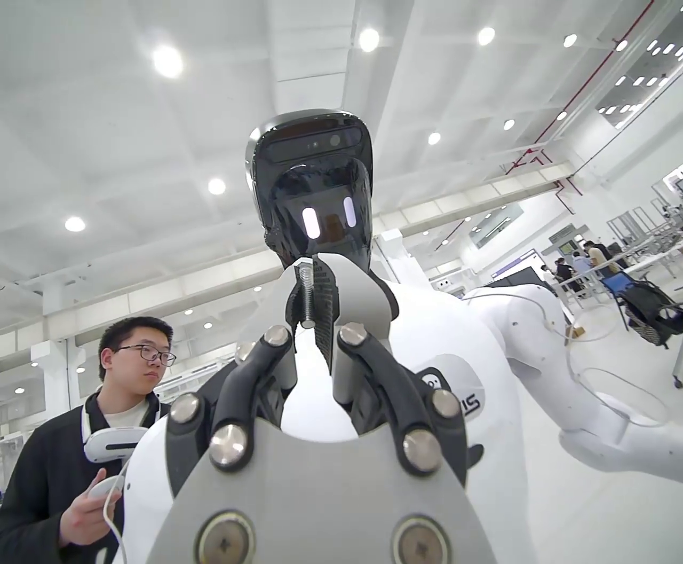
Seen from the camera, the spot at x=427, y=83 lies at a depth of 400.2cm.
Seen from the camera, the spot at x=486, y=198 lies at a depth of 624.5cm.
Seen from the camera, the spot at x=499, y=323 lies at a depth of 35.4cm.
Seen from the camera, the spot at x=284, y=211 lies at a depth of 29.7cm.
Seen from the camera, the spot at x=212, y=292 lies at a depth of 547.7cm.
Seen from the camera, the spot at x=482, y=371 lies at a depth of 24.9cm.
